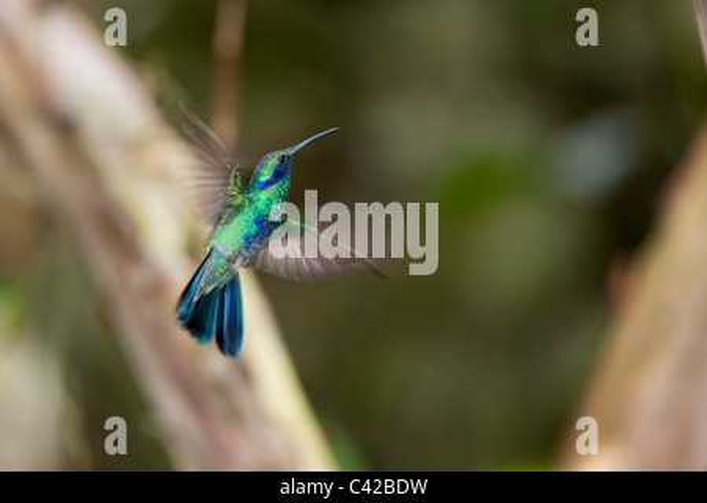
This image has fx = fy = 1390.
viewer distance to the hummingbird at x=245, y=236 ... 22.3 inches
